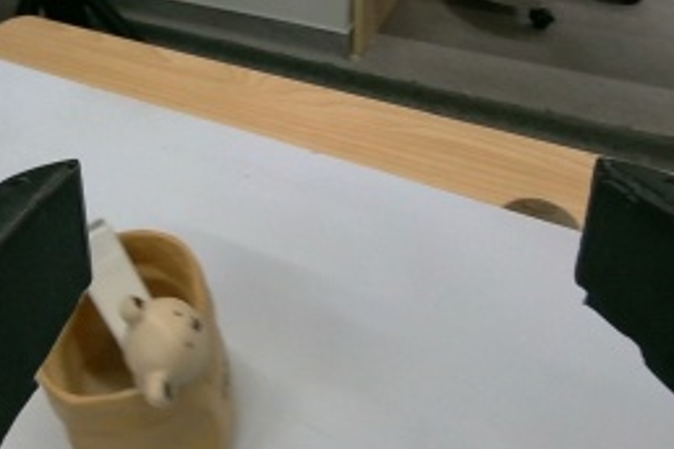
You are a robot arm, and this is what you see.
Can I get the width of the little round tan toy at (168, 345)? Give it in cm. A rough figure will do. It measures about 3 centimeters.
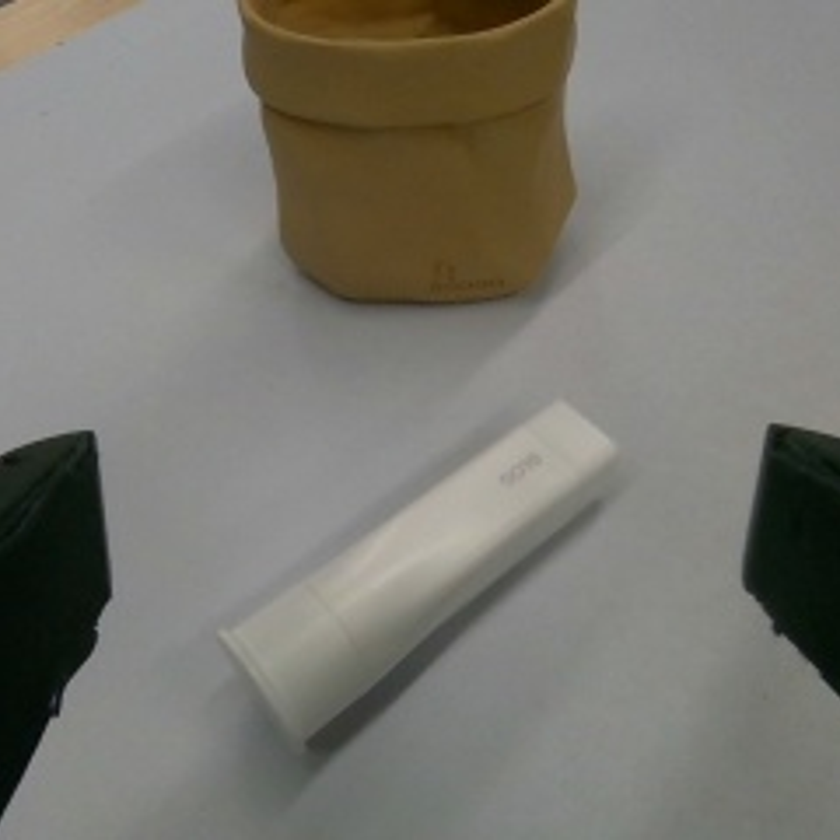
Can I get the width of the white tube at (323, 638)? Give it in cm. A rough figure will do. It measures about 2 centimeters.
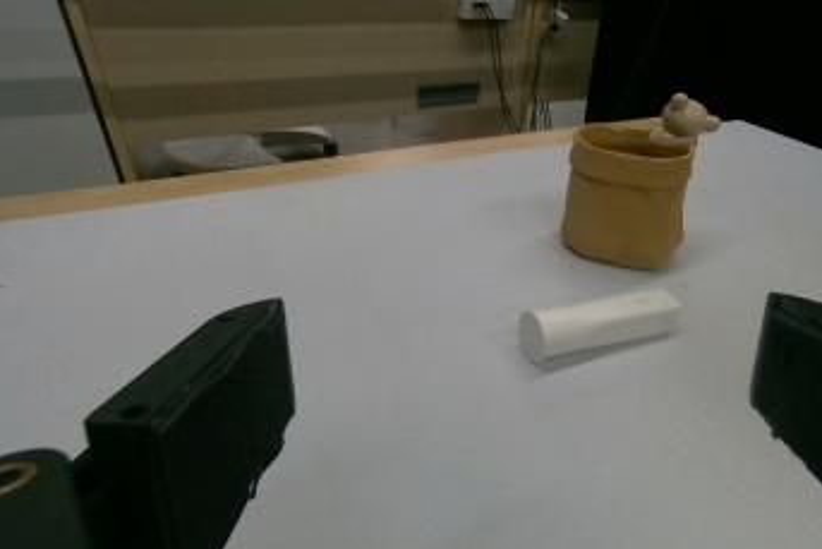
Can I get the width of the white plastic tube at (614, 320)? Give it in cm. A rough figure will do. It measures about 2 centimeters.
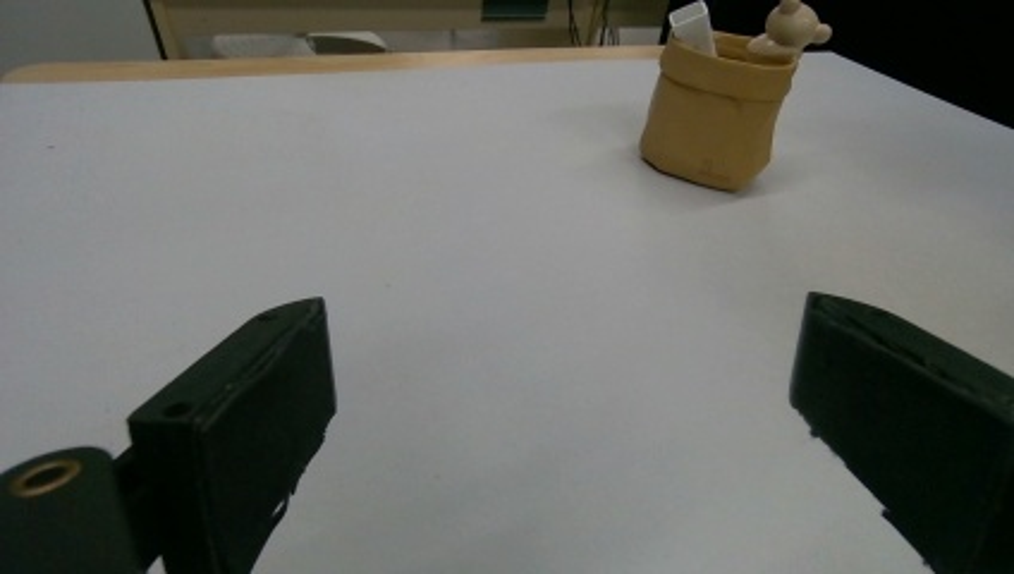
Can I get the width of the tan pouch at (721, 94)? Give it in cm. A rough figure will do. It measures about 7 centimeters.
